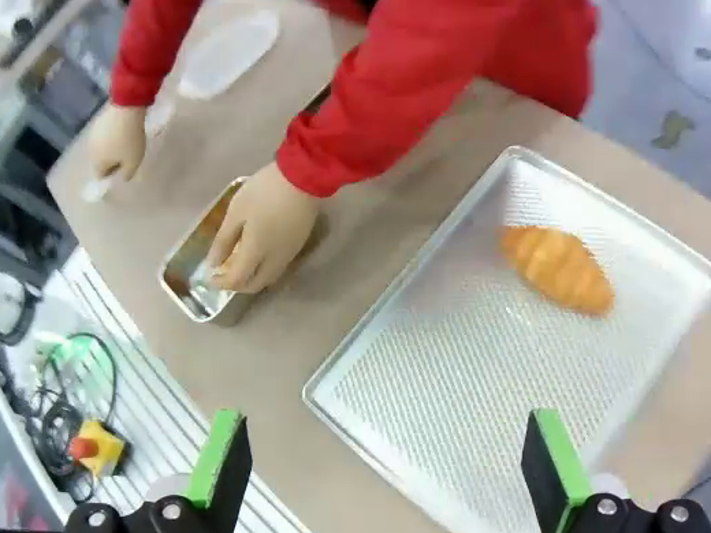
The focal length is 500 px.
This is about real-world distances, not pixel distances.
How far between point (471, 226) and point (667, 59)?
1640 mm

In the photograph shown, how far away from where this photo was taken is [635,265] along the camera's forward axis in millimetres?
499

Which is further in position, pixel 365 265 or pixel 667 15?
pixel 667 15

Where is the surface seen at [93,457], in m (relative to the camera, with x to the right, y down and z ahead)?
(-0.440, 0.311, 0.707)

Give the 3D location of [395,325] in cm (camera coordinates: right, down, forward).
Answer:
(4.6, 6.8, 56.3)

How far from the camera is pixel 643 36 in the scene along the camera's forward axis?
162.6cm

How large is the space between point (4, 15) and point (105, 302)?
1.003 meters

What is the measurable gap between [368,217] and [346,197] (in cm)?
4.7

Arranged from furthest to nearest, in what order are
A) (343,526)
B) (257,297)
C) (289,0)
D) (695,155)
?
(695,155) > (289,0) > (257,297) > (343,526)

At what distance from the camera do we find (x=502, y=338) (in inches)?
20.46

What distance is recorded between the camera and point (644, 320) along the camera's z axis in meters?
0.474

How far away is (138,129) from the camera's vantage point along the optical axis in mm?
674

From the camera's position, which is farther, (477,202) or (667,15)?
(667,15)

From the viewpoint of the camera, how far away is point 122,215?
0.789m

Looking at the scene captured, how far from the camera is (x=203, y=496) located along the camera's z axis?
0.097 meters

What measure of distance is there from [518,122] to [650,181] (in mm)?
188

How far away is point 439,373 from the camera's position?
52.7 cm
